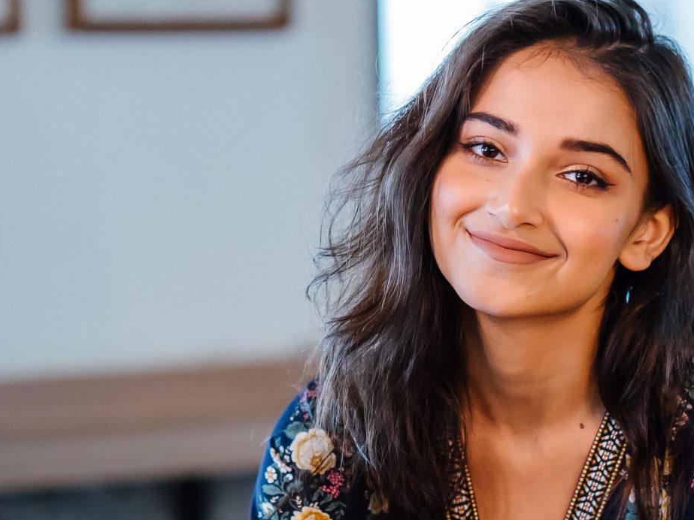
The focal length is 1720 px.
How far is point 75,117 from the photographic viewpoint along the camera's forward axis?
2.84 metres

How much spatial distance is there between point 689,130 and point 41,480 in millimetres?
1434

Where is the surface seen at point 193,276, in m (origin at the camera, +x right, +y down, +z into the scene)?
(-0.26, 0.03, 2.92)

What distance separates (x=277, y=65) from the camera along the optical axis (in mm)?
2964

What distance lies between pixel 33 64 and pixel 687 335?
149cm

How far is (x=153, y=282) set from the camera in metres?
2.90

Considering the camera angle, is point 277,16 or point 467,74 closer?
point 467,74

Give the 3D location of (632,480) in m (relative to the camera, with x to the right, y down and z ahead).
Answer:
(0.27, 0.21, 1.60)

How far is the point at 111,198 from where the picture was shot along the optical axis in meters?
2.87

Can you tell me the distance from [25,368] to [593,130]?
146cm

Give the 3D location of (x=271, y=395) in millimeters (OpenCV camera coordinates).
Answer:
(-128, 230, 2921)

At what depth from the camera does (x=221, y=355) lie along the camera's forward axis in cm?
294

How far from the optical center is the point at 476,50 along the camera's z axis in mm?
1639

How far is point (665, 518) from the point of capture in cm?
156

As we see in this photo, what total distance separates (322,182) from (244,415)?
427mm

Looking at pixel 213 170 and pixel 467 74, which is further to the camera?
pixel 213 170

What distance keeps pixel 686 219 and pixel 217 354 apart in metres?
1.40

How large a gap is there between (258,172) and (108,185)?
26 cm

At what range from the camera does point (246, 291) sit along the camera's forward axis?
295 centimetres

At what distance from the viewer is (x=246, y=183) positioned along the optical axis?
295 cm
